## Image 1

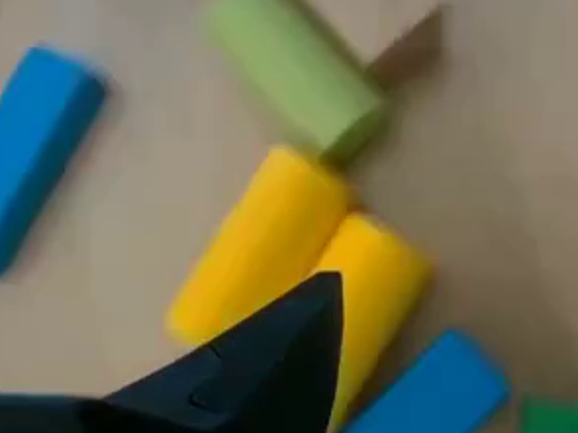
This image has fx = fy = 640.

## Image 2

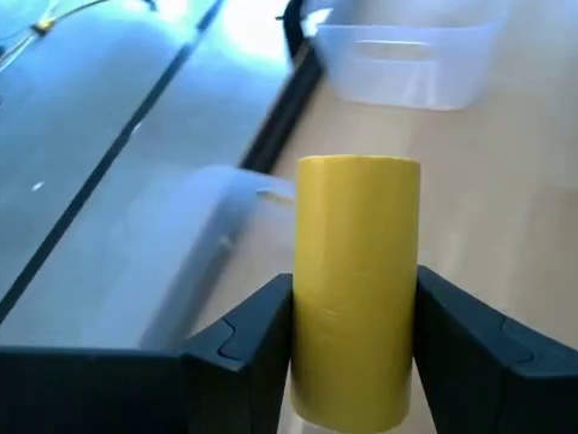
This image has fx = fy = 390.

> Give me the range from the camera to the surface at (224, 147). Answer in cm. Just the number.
158.1
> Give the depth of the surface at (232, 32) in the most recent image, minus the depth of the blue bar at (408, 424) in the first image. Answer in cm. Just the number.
177.8
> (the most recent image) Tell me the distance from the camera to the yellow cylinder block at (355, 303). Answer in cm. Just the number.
8.2
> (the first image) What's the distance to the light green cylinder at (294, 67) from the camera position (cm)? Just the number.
18.2
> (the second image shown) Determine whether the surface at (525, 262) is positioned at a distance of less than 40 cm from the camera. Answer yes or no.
yes
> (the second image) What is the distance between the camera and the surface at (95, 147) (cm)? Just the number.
175.8
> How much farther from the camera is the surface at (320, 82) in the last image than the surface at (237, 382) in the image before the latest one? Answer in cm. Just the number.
30.2
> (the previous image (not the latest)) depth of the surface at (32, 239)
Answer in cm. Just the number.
22.4
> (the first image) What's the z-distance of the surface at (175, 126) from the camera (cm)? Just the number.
21.8
